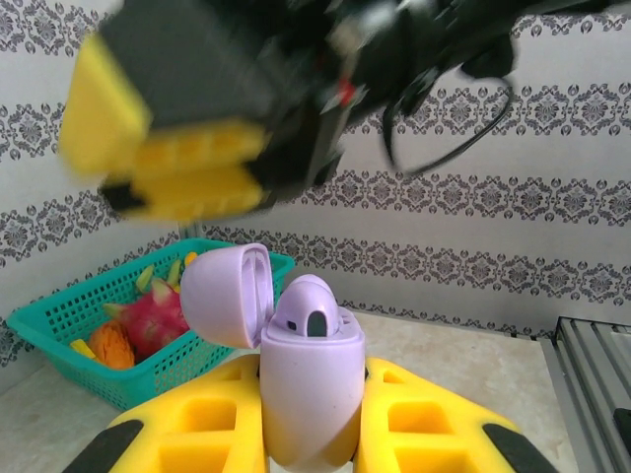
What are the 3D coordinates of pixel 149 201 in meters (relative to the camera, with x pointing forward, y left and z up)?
(0.155, 0.064, 0.015)

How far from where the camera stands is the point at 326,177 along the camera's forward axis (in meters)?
0.19

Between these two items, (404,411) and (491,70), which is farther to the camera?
(491,70)

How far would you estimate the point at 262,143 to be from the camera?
0.420ft

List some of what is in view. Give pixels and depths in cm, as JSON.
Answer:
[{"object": "purple earbud", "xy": [308, 317], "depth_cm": 7.0}, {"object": "purple charging case", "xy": [311, 395], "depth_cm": 6.7}]

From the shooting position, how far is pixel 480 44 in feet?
0.57

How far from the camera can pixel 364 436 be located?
0.07 metres

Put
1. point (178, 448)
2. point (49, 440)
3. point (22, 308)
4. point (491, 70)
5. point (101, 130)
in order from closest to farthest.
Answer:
point (178, 448)
point (101, 130)
point (491, 70)
point (49, 440)
point (22, 308)

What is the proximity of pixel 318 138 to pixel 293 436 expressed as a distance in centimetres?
10.2

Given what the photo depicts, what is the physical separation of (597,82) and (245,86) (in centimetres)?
61.2

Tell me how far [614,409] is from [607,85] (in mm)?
422

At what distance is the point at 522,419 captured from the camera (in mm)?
456

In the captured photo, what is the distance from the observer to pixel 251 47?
0.12m

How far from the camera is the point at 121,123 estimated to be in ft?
0.35

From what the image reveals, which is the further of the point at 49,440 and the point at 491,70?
the point at 49,440

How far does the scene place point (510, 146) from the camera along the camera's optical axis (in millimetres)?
591

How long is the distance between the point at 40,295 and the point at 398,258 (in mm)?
585

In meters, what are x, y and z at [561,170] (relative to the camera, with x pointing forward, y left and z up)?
(0.578, -0.380, 0.104)
